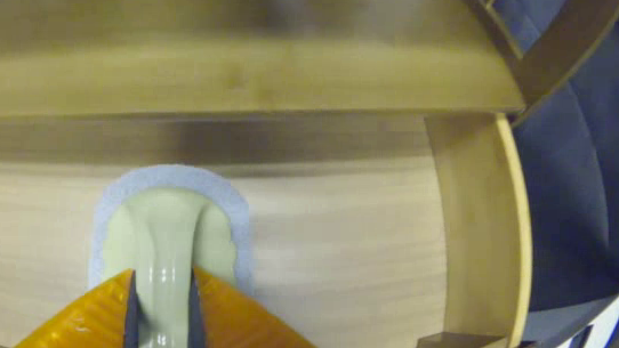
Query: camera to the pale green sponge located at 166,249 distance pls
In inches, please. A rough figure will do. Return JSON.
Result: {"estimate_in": 5}
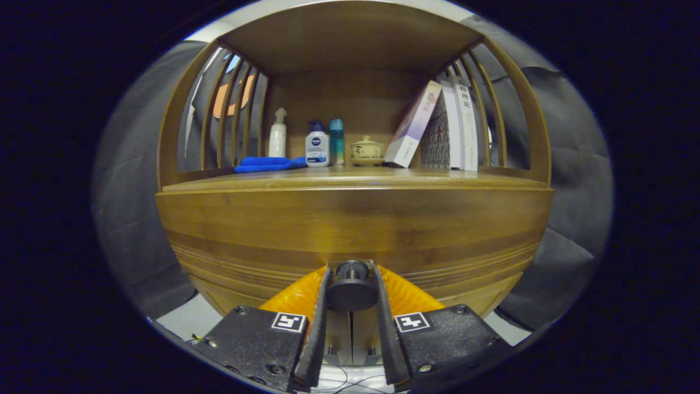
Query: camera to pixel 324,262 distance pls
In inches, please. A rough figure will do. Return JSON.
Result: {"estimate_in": 5}
